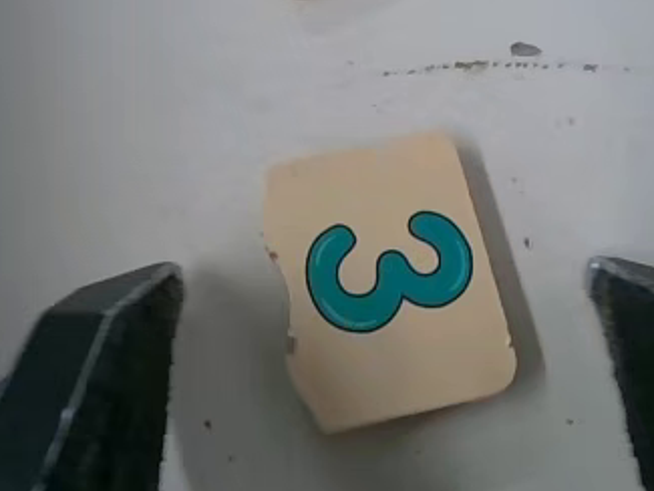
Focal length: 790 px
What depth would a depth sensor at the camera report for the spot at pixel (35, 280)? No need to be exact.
Approx. 11 cm
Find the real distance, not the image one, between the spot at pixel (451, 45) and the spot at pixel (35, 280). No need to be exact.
Approx. 7 cm
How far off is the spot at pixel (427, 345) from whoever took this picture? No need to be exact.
Approx. 10 cm
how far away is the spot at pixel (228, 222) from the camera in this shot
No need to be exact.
Approx. 11 cm
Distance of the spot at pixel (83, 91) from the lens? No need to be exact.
Approx. 11 cm
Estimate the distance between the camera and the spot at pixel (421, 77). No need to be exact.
Approx. 11 cm
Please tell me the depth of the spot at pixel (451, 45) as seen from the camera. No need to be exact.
Approx. 11 cm
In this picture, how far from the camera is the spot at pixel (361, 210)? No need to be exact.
Approx. 10 cm
